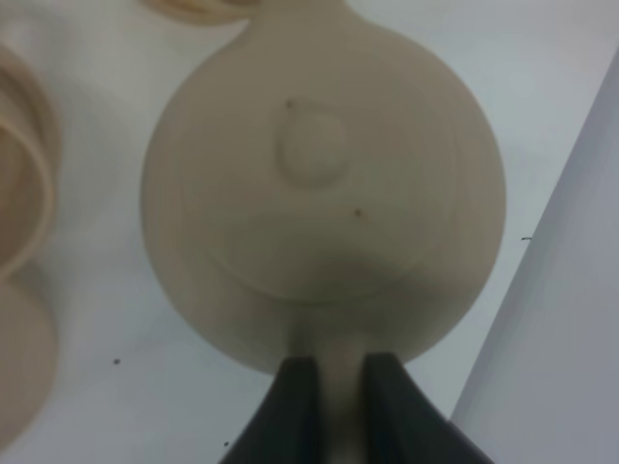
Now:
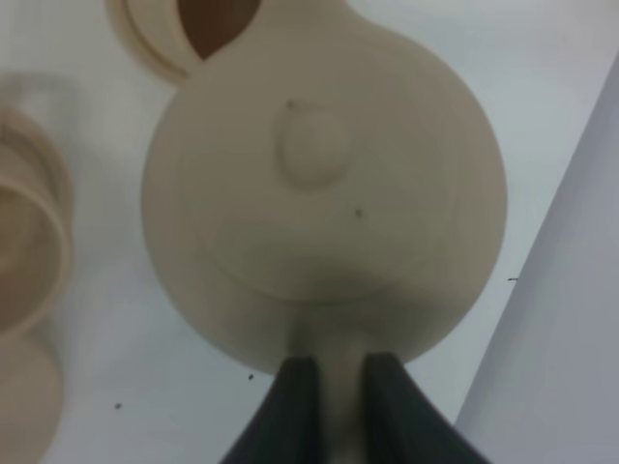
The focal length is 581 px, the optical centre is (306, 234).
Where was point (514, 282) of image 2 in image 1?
[527, 242]
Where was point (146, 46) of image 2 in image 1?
out of view
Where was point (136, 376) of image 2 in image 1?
[134, 331]
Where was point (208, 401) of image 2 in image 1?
[209, 359]
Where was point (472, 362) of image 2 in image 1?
[481, 326]
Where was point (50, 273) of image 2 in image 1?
[34, 214]
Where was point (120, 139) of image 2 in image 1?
[110, 78]
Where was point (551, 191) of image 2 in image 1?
[568, 150]
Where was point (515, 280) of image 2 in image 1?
[528, 240]
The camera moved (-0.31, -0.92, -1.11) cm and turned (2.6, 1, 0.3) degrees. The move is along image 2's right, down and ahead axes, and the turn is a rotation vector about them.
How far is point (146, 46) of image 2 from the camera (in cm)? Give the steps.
Same point in image 1: out of view, so can't triangulate
Estimated depth ≈ 19.5 cm
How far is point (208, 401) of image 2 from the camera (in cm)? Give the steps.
Same point in image 1: (209, 359)
Lens distortion: small
Corrected for the turn = (209, 359) rotated by (-2.6, -1, -0.3) degrees = (198, 388)
Disparity in y = 388 − 401 = -13 px
Pixels from centre = 388 − 234 = 154 px
Depth = (focal length × move down − pixels from centre × move ahead) ÷ disparity = (581 × (-0.92) − 154 × (-1.11)) ÷ (-13) = (-534.52 − (-170.94)) ÷ (-13) = -363.58 ÷ (-13) = 28.0 cm
